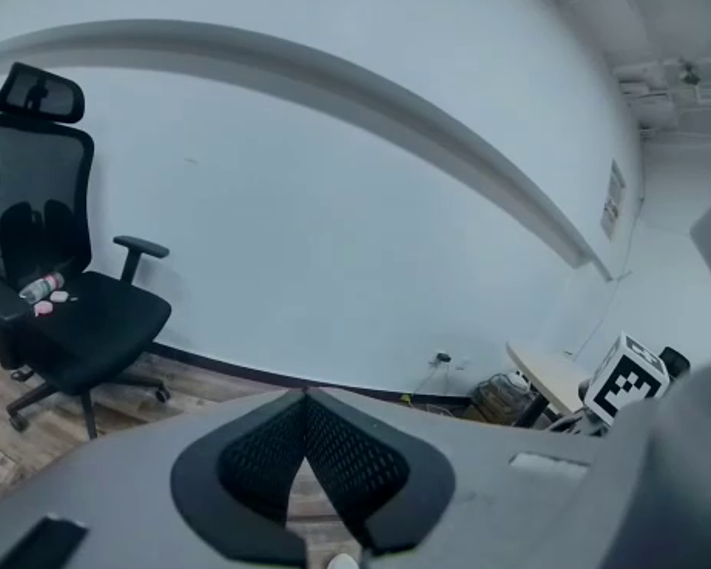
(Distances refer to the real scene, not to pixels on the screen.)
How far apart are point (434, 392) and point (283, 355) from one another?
1117 mm

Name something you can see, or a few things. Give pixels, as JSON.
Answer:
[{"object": "black office chair", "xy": [60, 289]}]

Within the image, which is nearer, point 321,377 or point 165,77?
point 165,77

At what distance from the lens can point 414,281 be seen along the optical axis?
3.872ft

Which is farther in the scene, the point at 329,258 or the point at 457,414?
the point at 457,414

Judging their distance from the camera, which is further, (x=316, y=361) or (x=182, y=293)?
(x=316, y=361)

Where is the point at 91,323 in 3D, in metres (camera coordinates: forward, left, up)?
(0.431, 0.788, -0.136)

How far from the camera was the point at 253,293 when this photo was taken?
974 mm

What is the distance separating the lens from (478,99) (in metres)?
0.79

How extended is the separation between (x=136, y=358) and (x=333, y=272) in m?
0.83

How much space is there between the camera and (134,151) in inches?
23.38

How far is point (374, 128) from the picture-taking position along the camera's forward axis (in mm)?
855

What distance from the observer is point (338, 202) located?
0.93 m

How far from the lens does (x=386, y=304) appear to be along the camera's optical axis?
3.892ft

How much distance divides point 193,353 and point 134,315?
509mm

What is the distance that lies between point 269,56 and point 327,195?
61.5 cm

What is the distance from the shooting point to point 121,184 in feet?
2.02

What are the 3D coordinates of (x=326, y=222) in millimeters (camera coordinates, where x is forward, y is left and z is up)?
(947, 118, 258)
